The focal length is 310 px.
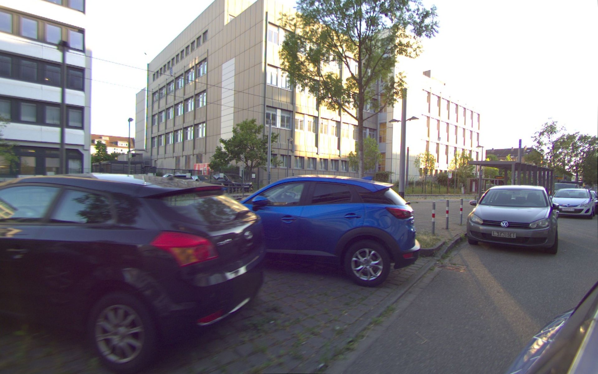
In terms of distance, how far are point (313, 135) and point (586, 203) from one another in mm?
28799

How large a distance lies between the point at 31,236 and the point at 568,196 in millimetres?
20764

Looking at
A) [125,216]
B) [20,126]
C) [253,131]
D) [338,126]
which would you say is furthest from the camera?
[338,126]

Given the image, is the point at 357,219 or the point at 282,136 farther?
the point at 282,136

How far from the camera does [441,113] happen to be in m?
63.4

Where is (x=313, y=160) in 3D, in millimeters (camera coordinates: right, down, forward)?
(2441, -2871, 41080)

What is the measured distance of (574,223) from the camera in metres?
12.0

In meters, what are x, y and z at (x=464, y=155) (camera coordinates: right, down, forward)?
(29.16, -4.56, 53.18)

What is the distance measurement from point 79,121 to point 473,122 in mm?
78962

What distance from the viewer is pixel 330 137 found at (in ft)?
139

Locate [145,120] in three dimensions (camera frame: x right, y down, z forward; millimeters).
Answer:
(-33377, -13622, 69226)

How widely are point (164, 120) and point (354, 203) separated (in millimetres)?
62551

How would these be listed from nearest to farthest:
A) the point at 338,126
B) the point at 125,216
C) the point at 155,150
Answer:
the point at 125,216 < the point at 338,126 < the point at 155,150

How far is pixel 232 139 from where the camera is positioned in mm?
30392

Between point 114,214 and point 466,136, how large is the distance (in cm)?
8168

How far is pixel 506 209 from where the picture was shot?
22.8 ft

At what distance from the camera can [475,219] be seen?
7455 mm

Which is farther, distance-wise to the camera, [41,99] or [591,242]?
[41,99]

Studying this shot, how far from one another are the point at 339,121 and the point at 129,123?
3056 cm

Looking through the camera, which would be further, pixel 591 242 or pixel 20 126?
pixel 20 126

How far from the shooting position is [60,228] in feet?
8.32

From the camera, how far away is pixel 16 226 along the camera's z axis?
2664 mm

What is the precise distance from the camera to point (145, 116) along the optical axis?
6935 centimetres
